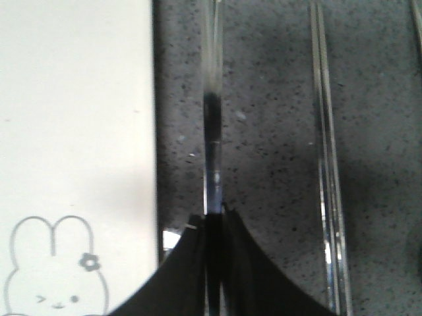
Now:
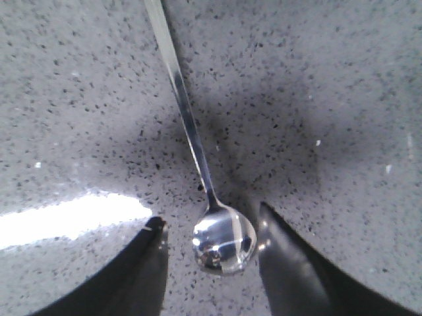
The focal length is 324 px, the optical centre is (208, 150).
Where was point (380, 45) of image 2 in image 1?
out of view
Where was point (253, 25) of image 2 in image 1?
out of view
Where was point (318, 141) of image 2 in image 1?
out of view
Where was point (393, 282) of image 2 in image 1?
out of view
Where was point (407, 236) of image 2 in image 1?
out of view
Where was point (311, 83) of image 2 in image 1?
out of view
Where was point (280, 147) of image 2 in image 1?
out of view
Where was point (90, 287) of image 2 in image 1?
on the gripper
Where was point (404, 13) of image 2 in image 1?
out of view
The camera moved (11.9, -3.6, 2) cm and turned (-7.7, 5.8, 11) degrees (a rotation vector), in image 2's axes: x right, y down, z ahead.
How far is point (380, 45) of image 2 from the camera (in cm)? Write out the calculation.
Match in image 1: out of view, so can't triangulate
Depth by eye ~ 19.1 cm
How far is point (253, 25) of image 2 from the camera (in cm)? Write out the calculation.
Match in image 1: out of view, so can't triangulate
Depth by eye ~ 18.2 cm
